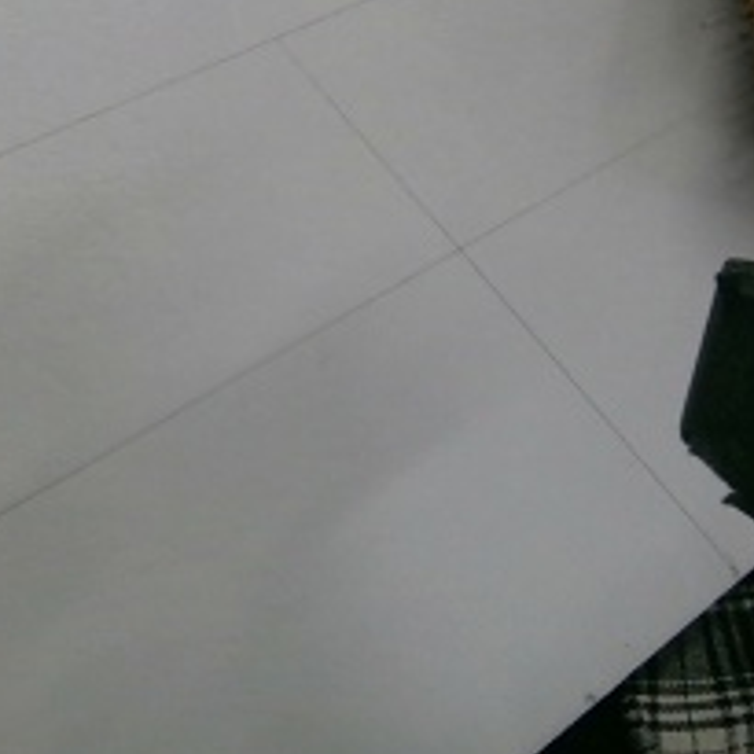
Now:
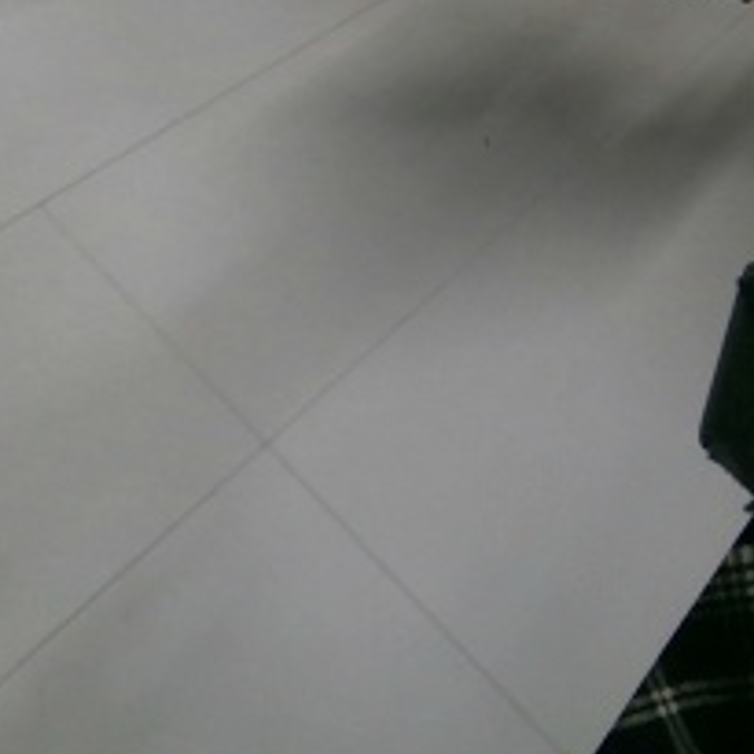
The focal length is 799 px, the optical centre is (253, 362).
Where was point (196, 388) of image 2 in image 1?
[400, 195]
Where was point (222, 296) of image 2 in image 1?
[431, 126]
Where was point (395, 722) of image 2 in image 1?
[558, 495]
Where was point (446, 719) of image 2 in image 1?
[609, 502]
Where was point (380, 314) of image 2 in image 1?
[579, 159]
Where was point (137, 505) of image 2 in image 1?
[339, 279]
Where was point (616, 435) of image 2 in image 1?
out of view
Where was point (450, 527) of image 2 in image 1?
[630, 346]
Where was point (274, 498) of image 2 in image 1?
[462, 293]
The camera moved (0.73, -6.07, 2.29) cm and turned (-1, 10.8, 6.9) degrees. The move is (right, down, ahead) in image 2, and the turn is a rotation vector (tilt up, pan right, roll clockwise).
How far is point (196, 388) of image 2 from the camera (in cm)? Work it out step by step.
Match in image 1: (400, 195)
Lens distortion: small
Corrected for the turn = (400, 195) rotated by (1, -10.8, -6.9) degrees = (227, 176)
Parallax in y = 176 - 388 = -212 px
Pixels from centre = 176 - 362 = -186 px
Depth = (focal length * move down - pixels from centre * move ahead) / parallax = (799 * (-6.07) - (-186) * 2.29) / (-212) = (-4849.93 - (-425.94)) / (-212) = -4423.99 / (-212) = 20.9 cm
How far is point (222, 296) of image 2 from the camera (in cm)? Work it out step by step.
Match in image 1: (431, 126)
Lens distortion: small
Corrected for the turn = (431, 126) rotated by (1, -10.8, -6.9) degrees = (249, 105)
Parallax in y = 105 - 296 = -191 px
Pixels from centre = 105 - 362 = -257 px
Depth = (focal length * move down - pixels from centre * move ahead) / parallax = (799 * (-6.07) - (-257) * 2.29) / (-191) = (-4849.93 - (-588.53)) / (-191) = -4261.4 / (-191) = 22.3 cm
